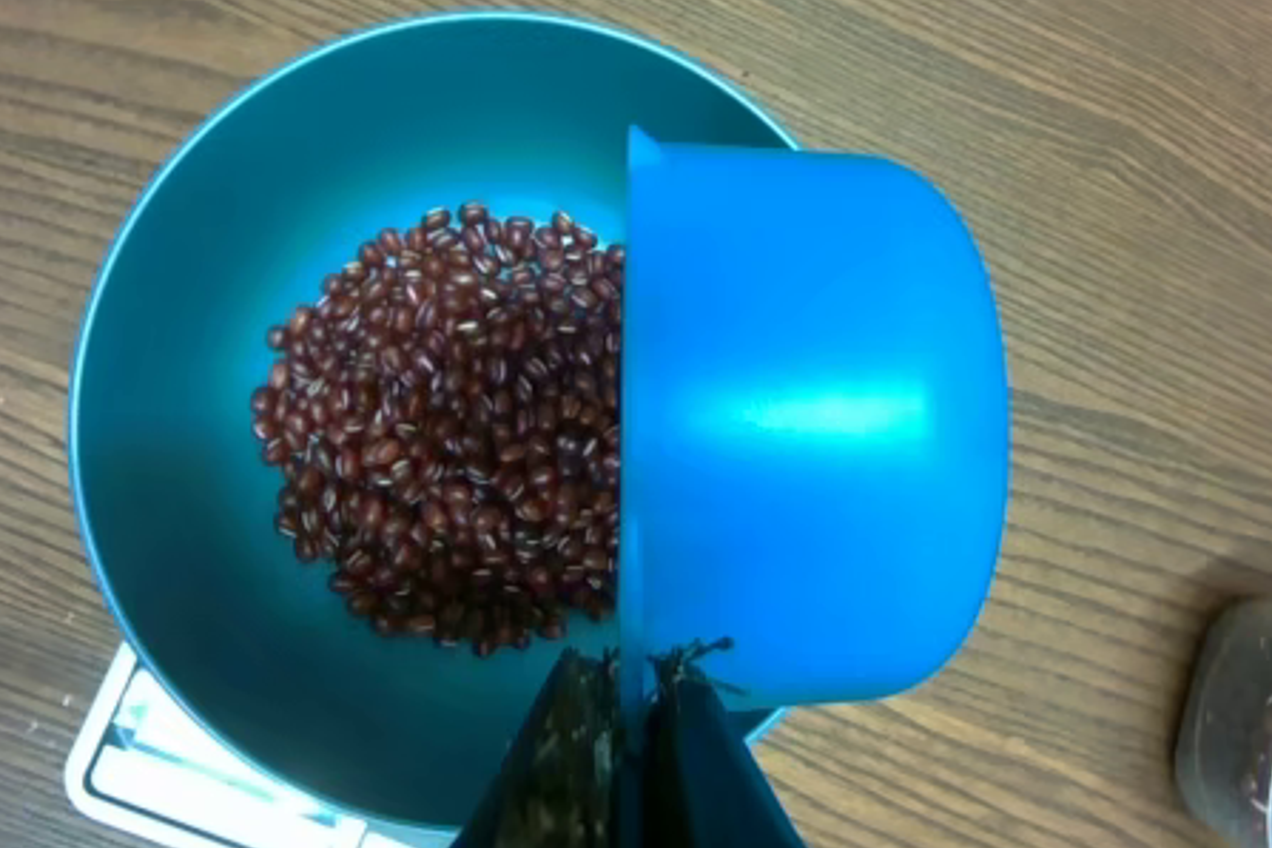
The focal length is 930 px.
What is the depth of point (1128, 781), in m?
0.31
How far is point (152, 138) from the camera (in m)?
0.28
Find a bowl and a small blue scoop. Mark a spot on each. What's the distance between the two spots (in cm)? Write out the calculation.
Bowl: at (462, 106), depth ≈ 21.8 cm
Small blue scoop: at (815, 377), depth ≈ 9.9 cm
Gap across the image ≈ 8.9 cm
Depth gap = 21.8 − 9.9 = 11.9 cm
Total distance = √(gap across the image² + depth gap²) = √(8.9² + 11.9²) = 14.9 cm
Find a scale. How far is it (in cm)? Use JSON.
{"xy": [157, 783], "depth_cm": 24.4}
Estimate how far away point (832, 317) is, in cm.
10.1
